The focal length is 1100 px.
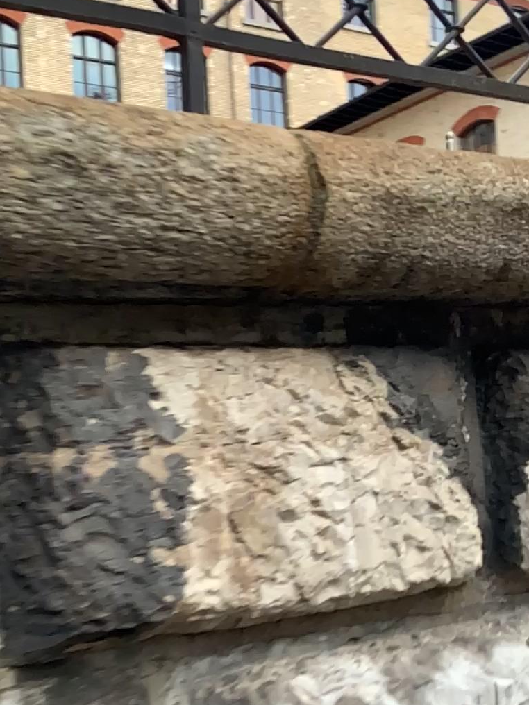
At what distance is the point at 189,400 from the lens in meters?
1.28

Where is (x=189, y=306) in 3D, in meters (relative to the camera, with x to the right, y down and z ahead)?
(-0.09, -0.06, 1.37)

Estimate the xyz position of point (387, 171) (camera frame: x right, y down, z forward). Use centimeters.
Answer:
(14, -21, 130)

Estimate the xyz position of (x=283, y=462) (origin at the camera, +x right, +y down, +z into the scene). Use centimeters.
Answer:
(2, 13, 133)

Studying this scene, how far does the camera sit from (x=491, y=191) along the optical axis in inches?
54.5

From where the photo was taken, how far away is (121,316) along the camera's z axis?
1.32 metres

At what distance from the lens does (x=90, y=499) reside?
1.20 m

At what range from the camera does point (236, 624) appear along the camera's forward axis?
4.35ft

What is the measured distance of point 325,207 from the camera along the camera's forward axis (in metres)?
1.26

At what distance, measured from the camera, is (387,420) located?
1.44 m

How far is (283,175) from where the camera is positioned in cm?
123

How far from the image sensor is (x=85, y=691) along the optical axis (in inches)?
48.1
